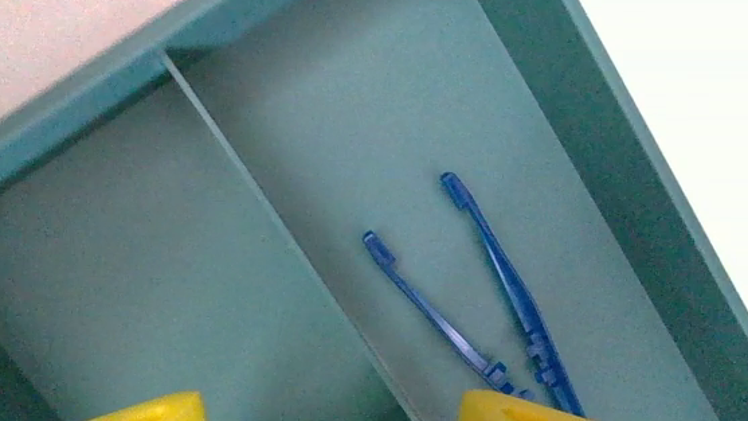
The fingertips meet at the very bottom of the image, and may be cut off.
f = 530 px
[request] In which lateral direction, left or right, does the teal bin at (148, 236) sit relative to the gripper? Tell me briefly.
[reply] From what I can see, left.
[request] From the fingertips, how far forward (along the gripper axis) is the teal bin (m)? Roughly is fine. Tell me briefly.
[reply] Around 0.05 m to go.
